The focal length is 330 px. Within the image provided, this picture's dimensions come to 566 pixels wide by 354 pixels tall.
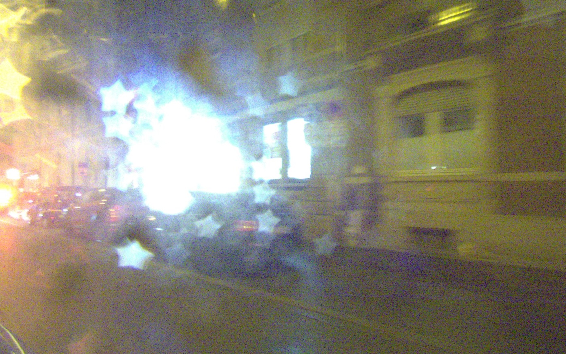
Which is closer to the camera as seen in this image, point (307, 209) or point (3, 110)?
point (307, 209)

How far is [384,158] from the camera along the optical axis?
7.82 meters

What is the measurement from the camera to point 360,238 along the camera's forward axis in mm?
7918

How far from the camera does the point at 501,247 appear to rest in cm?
613

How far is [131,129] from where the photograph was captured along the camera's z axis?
16268 millimetres

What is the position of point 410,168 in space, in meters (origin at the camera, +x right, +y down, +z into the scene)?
(2.99, -0.19, 7.74)

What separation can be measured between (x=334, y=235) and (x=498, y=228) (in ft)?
11.7

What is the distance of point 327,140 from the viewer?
22.0 feet

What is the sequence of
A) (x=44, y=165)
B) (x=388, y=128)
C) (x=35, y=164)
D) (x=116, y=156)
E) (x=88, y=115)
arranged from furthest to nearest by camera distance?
(x=35, y=164) > (x=44, y=165) > (x=88, y=115) > (x=116, y=156) > (x=388, y=128)

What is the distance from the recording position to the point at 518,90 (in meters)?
6.20

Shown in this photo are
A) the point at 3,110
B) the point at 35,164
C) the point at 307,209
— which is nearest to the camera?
the point at 307,209

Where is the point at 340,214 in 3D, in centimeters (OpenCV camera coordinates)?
(148, 93, 845)

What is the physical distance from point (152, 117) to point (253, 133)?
702 centimetres

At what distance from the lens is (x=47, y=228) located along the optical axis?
12921mm

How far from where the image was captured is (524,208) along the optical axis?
6032 mm

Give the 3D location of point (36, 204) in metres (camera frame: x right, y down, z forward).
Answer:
(-10.85, 1.18, 14.48)

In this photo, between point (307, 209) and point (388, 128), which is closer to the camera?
point (388, 128)

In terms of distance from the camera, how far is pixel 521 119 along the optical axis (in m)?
6.13

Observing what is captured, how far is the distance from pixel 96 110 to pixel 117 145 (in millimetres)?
4238

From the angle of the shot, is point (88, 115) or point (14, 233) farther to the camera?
point (88, 115)

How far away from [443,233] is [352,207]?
2187 millimetres

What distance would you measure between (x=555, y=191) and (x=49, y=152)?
31.5 meters

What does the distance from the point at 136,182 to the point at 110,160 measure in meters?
3.27
